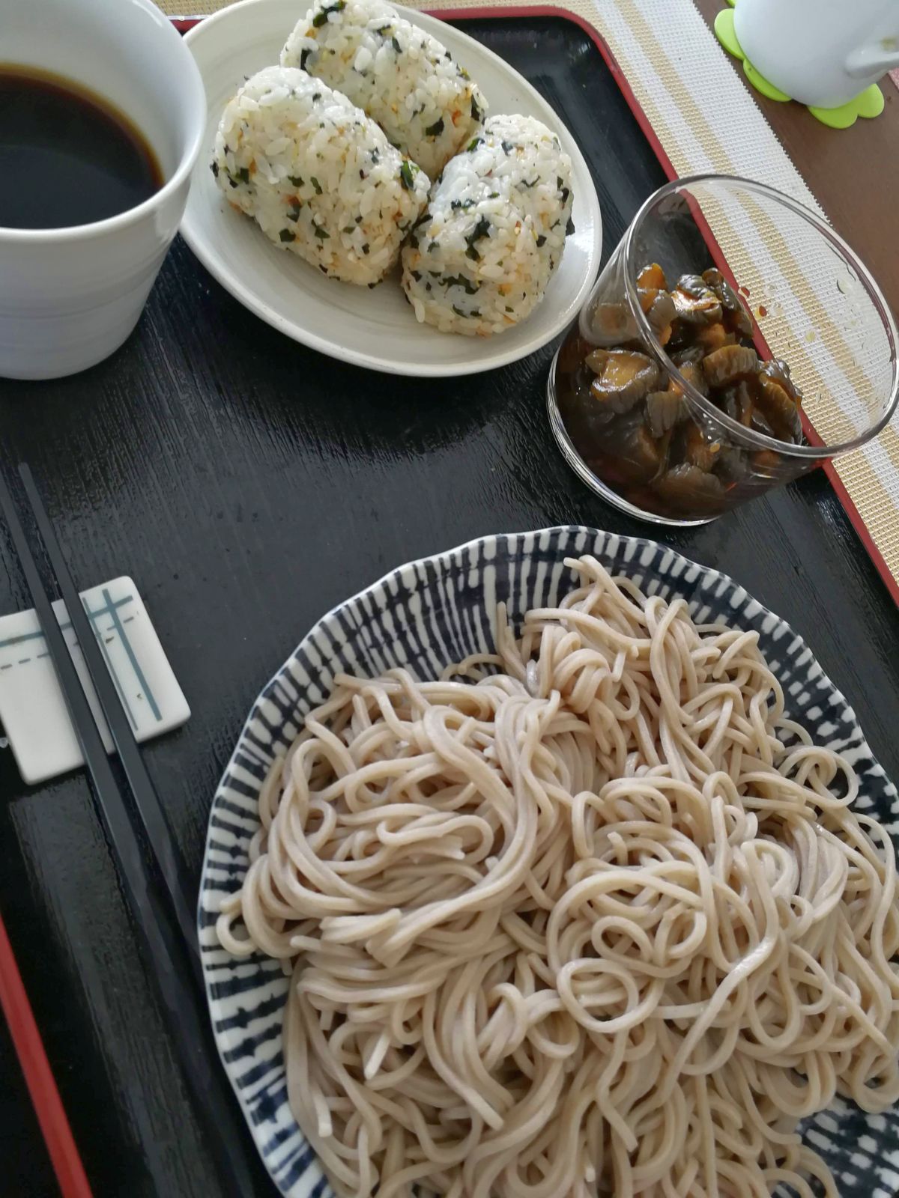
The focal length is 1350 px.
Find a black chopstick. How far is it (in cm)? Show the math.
Position in the image: (120, 732)
Edge pixels: (23, 463), (199, 980)
Span in pixels = sqrt((199 - 23)^2 + (980 - 463)^2) = 546 px
Actual span: about 14.8 cm
Distance from the camera = focal length * actual span / span in pixels = 1350 * 14.8 / 546 = 36.6 cm
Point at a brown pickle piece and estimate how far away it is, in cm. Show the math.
Position in the image: (621, 377)
Edge pixels: (587, 365), (657, 382)
Span in pixels = sqrt((657 - 587)^2 + (382 - 365)^2) = 72 px
Actual span: about 2.3 cm
Distance from the camera = focal length * actual span / span in pixels = 1350 * 2.3 / 72 = 43.1 cm
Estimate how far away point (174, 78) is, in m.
0.373
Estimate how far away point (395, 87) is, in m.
0.433
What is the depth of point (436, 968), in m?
0.367
